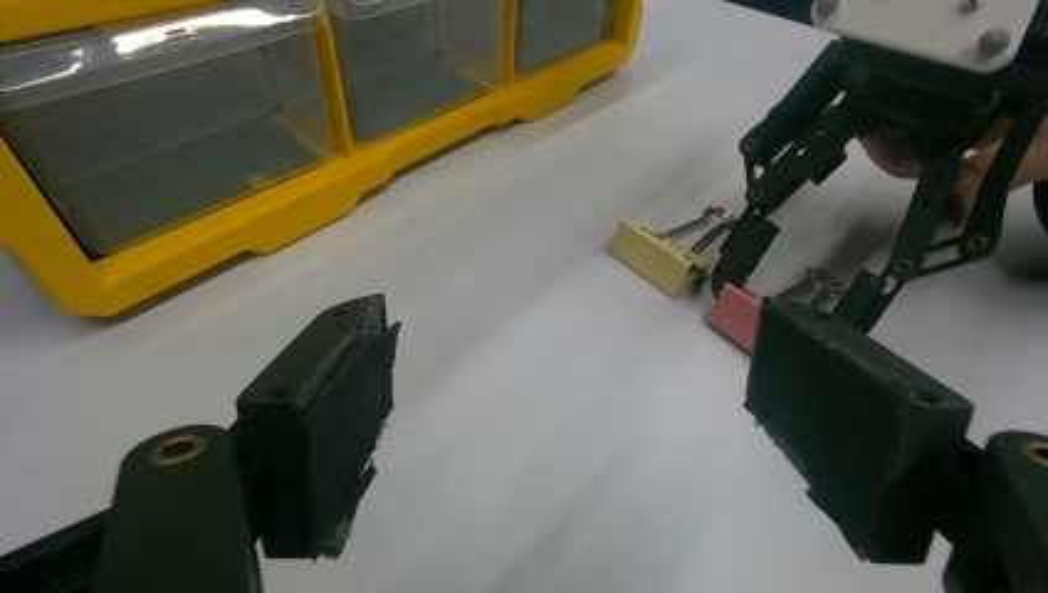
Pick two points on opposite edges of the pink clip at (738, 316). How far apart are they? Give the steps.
Real size ≈ 2.3 cm
Opposite edges: (727, 336), (754, 292)
Apparent size = √((754 − 727)² + (336 − 292)²) = 52 px
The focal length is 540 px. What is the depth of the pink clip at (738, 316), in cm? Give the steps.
Depth = focal length × real size ÷ apparent size = 540 × 2.3 ÷ 52 = 23.9 cm
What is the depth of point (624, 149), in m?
0.349
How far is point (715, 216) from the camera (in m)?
0.306
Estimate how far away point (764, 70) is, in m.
0.450
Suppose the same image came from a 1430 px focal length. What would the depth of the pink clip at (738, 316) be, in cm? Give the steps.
Depth = focal length × real size ÷ apparent size = 1430 × 2.3 ÷ 52 = 63.2 cm
